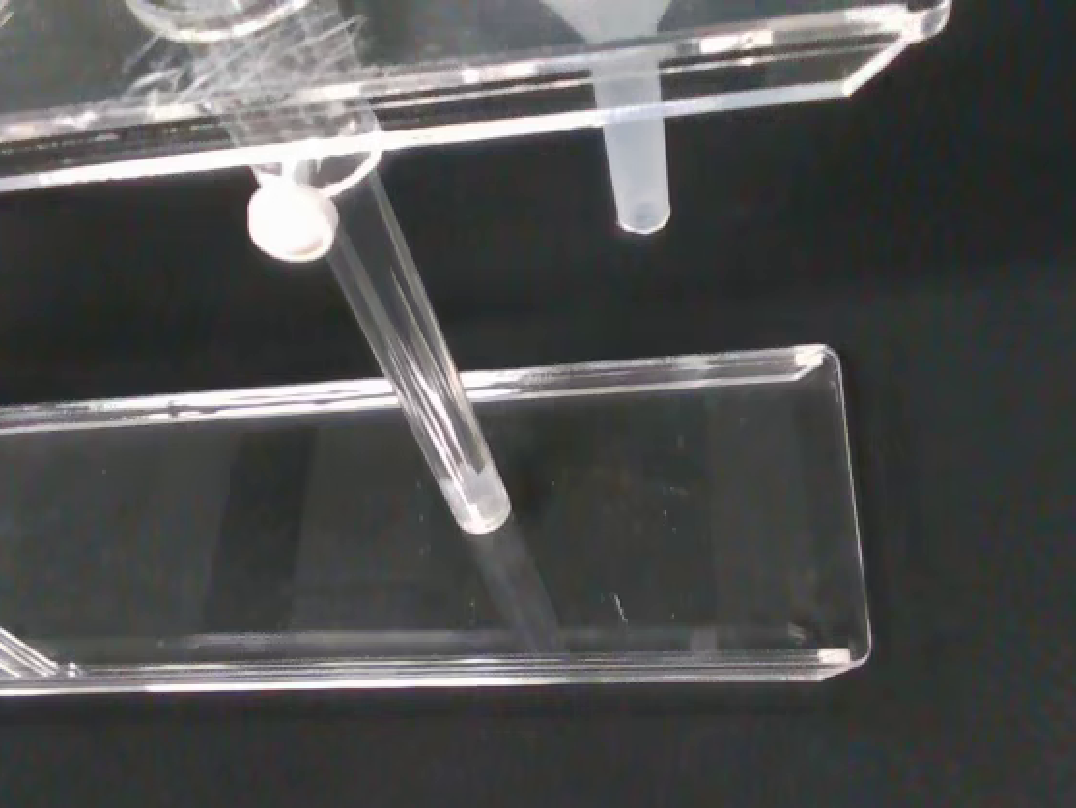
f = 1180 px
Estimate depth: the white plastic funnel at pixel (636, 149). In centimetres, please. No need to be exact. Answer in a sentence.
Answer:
I'd estimate 21 cm.
